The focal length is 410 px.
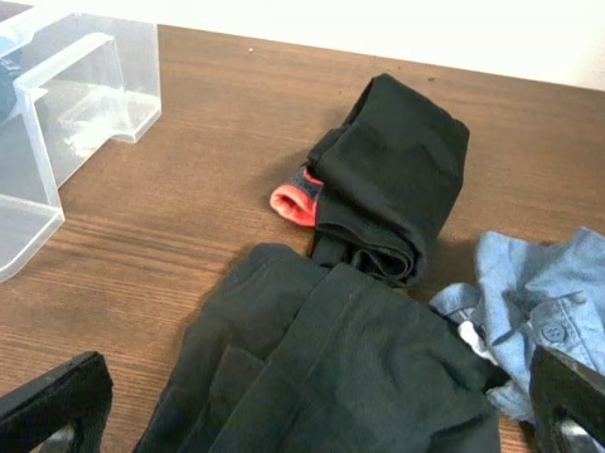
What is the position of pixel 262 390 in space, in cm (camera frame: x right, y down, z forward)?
(-1.9, 8.0, 20.0)

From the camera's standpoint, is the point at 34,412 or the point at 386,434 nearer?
the point at 34,412

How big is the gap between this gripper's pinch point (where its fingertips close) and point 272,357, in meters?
0.128

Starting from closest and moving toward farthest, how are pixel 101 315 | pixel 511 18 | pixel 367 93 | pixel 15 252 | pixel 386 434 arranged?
pixel 386 434, pixel 101 315, pixel 15 252, pixel 367 93, pixel 511 18

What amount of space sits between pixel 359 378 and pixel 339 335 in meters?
0.025

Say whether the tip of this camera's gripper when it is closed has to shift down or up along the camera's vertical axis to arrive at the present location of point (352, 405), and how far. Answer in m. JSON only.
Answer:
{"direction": "down", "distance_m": 0.057}

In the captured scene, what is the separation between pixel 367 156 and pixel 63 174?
0.241 m

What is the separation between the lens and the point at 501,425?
0.734ft

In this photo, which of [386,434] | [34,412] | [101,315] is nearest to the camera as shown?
[34,412]

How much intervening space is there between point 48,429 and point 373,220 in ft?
0.704

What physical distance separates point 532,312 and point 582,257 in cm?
5.5

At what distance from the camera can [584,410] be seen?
70mm

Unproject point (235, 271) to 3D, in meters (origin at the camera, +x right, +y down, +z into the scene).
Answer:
(-0.043, 0.028, 0.261)

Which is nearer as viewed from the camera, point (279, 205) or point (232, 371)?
point (232, 371)

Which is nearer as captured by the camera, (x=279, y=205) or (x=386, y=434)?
(x=386, y=434)

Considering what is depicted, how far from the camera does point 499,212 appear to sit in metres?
0.357

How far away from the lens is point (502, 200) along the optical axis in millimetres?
369

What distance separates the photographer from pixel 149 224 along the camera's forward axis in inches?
12.12

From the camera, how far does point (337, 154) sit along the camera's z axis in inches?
10.51

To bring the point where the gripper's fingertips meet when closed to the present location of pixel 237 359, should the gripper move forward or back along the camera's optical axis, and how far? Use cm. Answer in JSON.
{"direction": "forward", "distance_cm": 11.2}

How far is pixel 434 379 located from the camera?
215mm

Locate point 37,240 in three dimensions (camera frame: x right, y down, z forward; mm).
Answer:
(-184, 10, 283)

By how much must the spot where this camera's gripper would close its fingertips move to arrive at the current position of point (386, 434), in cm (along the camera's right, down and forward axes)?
(4.1, 6.9, 10.7)

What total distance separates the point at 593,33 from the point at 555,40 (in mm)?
44

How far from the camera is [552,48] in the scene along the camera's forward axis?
0.542m

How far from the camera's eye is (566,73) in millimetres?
562

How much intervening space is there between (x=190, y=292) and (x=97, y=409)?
7.28 inches
